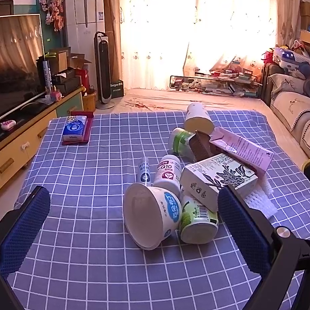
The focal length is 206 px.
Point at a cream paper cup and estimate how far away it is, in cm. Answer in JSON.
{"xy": [195, 118], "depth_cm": 49.0}
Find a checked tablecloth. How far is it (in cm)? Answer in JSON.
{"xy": [99, 263], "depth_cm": 23.9}
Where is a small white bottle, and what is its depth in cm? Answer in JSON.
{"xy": [168, 171], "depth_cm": 34.4}
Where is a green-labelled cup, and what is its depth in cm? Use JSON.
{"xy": [198, 221], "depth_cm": 23.7}
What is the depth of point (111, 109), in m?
2.235
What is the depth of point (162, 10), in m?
2.497
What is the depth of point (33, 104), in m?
1.777
